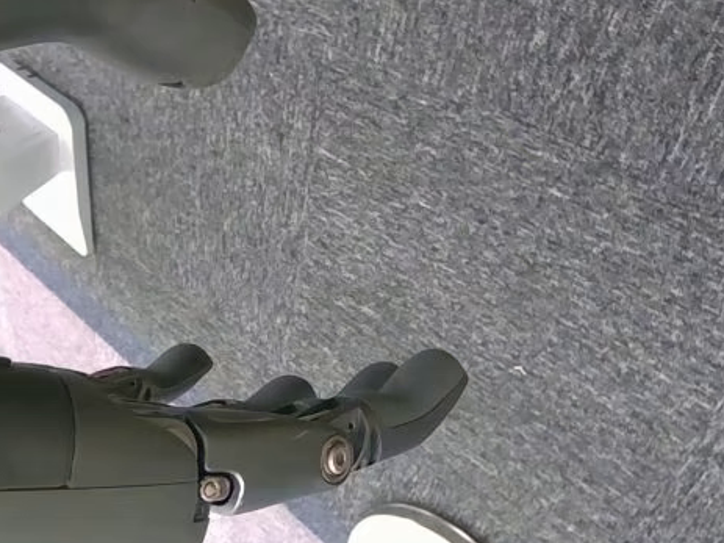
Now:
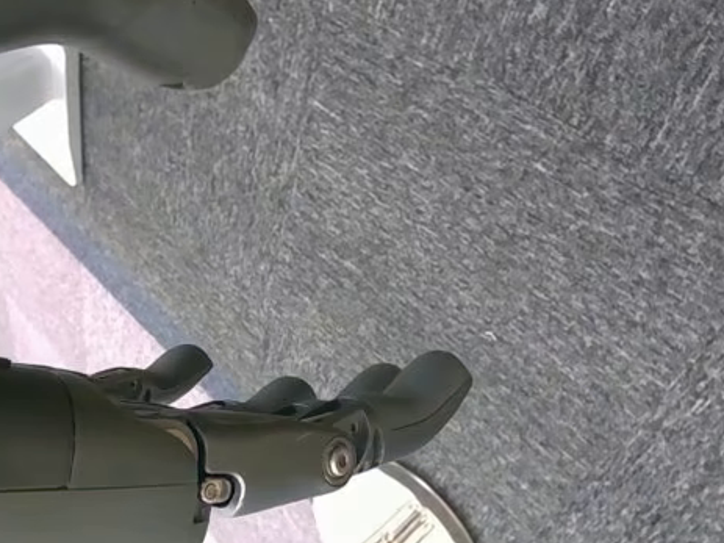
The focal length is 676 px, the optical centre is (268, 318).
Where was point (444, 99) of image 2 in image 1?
[451, 134]
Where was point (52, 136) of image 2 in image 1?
[62, 210]
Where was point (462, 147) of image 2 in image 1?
[473, 180]
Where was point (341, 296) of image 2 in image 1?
[361, 343]
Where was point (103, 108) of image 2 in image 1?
[112, 177]
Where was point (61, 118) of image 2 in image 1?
[71, 190]
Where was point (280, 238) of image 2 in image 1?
[295, 289]
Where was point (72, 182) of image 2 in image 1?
[84, 252]
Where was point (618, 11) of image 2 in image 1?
[620, 29]
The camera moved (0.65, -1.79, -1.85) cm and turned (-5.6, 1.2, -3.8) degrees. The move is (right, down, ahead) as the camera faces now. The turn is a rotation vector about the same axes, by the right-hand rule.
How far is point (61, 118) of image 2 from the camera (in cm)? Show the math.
Match in image 1: (71, 190)
Lens distortion: small
With the camera's turn undone = (71, 190) rotated by (5.6, -1.2, 3.8) degrees = (62, 105)
Shift in y = 105 − 118 = -13 px
Pixels from centre = 105 − 318 = -213 px
Depth = (focal length × move down − pixels from centre × move ahead) ÷ shift = (676 × (-1.79) − (-213) × (-1.85)) ÷ (-13) = (-1210.04 − 394.05) ÷ (-13) = -1604.09 ÷ (-13) = 123.4 cm
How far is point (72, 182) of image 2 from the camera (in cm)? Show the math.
Match in image 1: (84, 252)
Lens distortion: small
With the camera's turn undone = (84, 252) rotated by (5.6, -1.2, 3.8) degrees = (73, 171)
Shift in y = 171 − 182 = -11 px
Pixels from centre = 171 − 318 = -147 px
Depth = (focal length × move down − pixels from centre × move ahead) ÷ shift = (676 × (-1.79) − (-147) × (-1.85)) ÷ (-11) = (-1210.04 − 271.95) ÷ (-11) = -1481.99 ÷ (-11) = 134.7 cm
